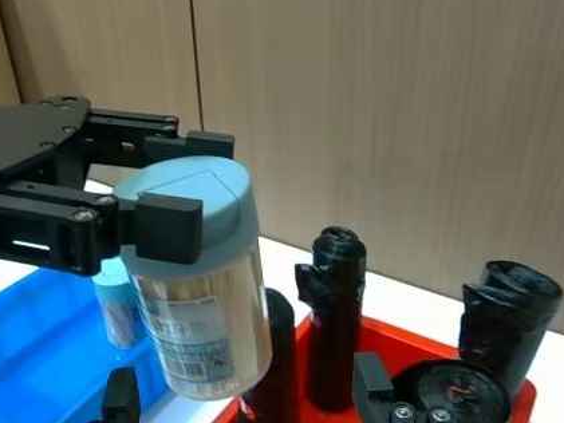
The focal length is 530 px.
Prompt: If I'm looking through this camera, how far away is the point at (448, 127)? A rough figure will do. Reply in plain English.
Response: That's 514 mm.

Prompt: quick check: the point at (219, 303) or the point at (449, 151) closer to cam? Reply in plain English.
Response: The point at (219, 303), by the look of it.

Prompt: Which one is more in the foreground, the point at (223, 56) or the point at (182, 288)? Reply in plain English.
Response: It's the point at (182, 288).

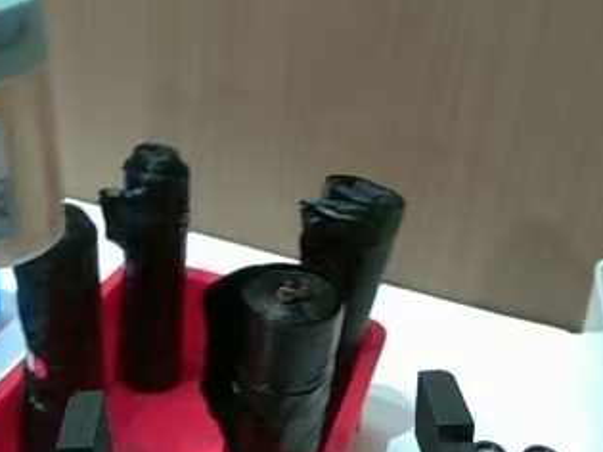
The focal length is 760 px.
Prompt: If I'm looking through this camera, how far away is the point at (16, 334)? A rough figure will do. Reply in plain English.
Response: That's 525 mm.

